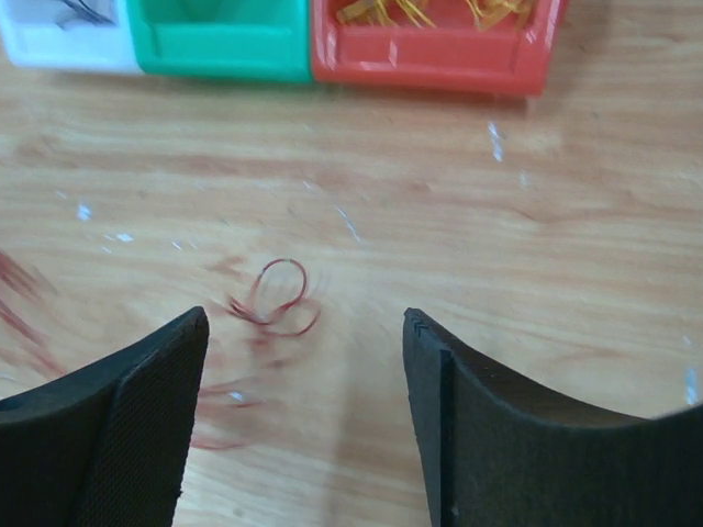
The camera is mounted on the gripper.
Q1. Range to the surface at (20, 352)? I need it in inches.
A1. It's 10.2 in away.

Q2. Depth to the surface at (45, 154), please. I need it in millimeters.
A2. Depth: 325 mm.

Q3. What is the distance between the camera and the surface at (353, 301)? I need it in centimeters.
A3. About 23.3 cm from the camera.

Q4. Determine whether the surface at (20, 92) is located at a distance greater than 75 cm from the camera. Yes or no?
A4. no

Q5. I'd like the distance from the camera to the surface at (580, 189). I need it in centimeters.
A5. It's roughly 23.4 cm from the lens.

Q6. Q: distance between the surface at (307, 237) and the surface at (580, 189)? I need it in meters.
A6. They're about 0.138 m apart.

